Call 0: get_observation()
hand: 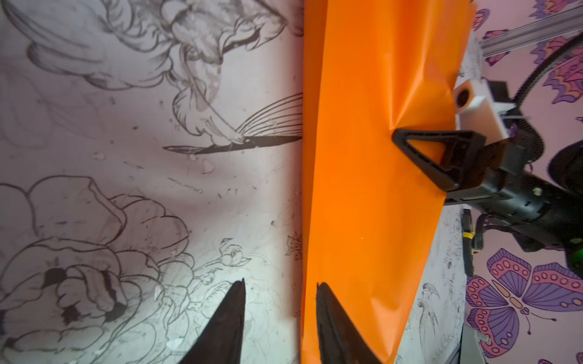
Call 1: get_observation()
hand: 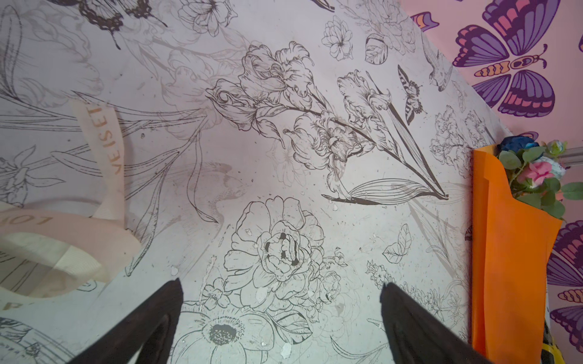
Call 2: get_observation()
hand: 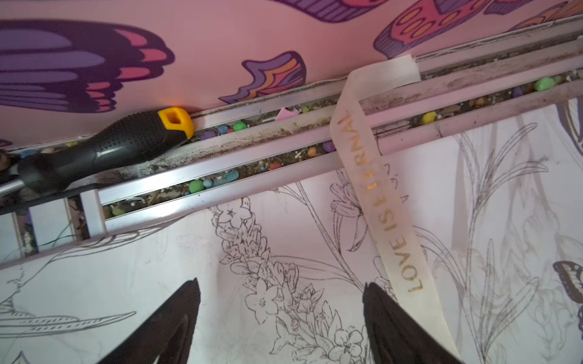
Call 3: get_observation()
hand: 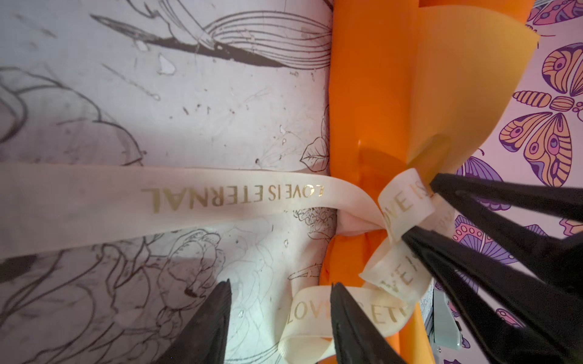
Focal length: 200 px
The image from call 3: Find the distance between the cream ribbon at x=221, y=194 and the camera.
10.3 centimetres
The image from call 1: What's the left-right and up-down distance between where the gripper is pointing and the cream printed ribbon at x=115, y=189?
left by 12.2 centimetres, then up by 1.1 centimetres
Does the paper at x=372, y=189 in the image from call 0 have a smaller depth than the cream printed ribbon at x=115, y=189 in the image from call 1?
nope
